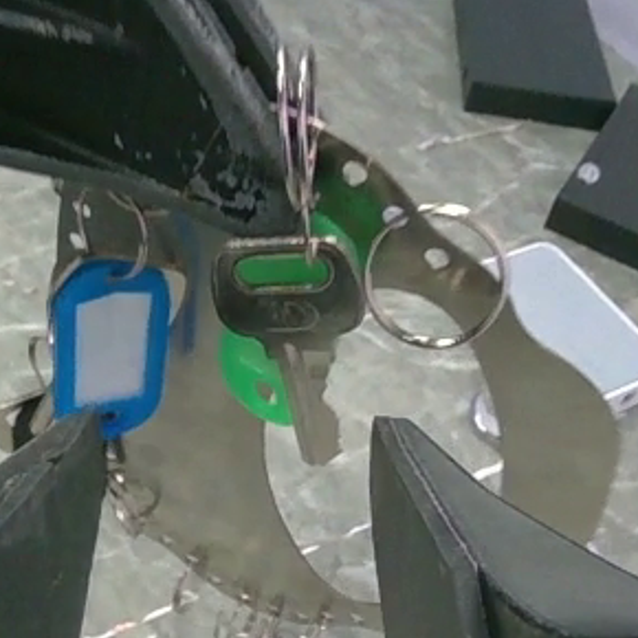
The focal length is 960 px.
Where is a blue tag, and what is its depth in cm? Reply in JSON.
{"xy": [111, 302], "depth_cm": 17.3}
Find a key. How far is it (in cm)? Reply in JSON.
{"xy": [287, 280], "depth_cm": 15.7}
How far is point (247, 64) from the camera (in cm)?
14.5
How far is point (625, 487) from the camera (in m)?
0.461
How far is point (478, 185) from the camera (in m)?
0.606
